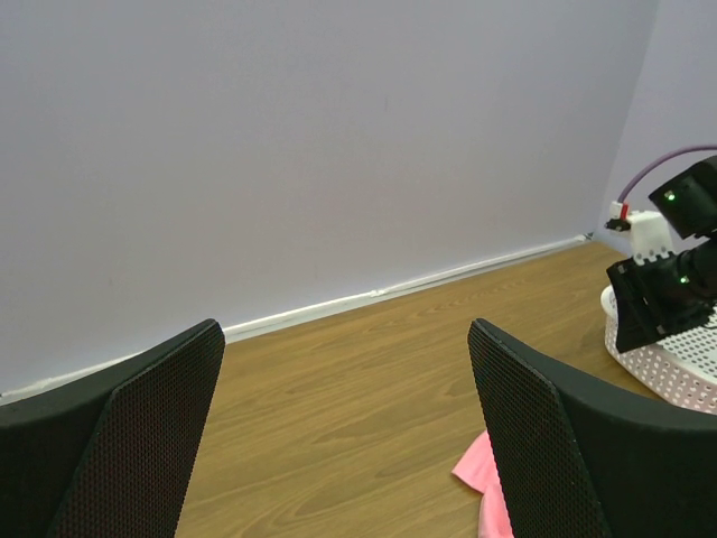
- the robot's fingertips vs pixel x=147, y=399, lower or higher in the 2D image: higher
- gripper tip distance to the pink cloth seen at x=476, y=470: 420mm
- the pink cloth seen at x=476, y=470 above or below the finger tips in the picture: below
